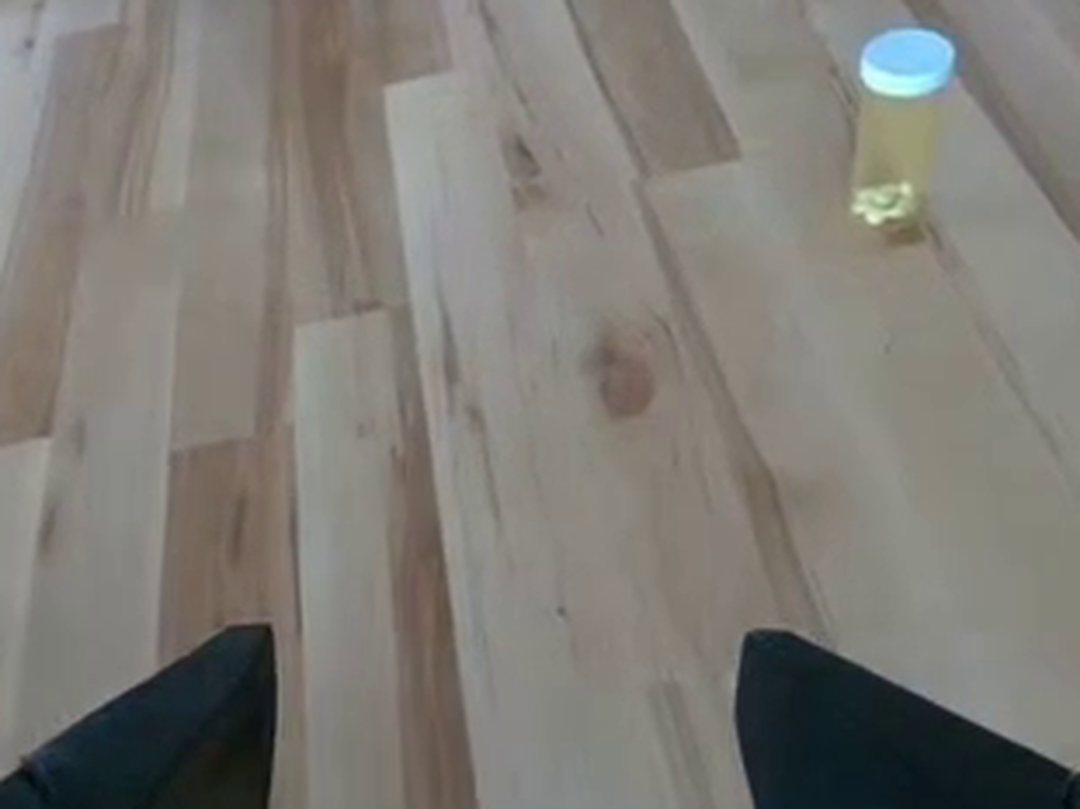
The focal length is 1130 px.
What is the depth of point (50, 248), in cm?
46.9
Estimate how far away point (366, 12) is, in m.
0.54
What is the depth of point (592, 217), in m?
0.42
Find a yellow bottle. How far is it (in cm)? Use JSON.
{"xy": [911, 57], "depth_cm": 34.5}
